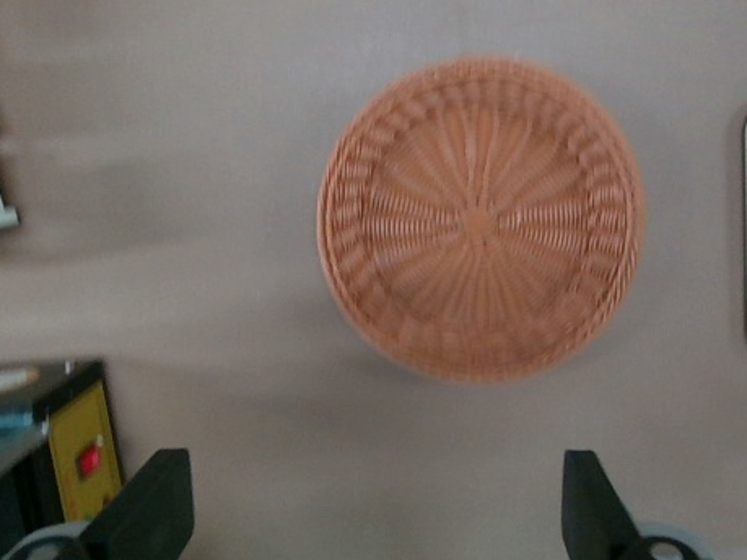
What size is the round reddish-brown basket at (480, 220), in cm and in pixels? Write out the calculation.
True size: about 29.0 cm
Opposite edges: (318, 218), (643, 218)
Size in pixels = 643 - 318 = 325 px
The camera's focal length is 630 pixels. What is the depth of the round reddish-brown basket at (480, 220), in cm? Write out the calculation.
Depth = focal length * true size / size in pixels = 630 * 29.0 / 325 = 56.2 cm
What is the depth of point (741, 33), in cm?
58.7
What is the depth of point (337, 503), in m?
0.677
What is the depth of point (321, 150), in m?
0.610
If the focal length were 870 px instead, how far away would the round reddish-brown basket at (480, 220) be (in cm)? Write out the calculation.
Depth = focal length * true size / size in pixels = 870 * 29.0 / 325 = 77.6 cm
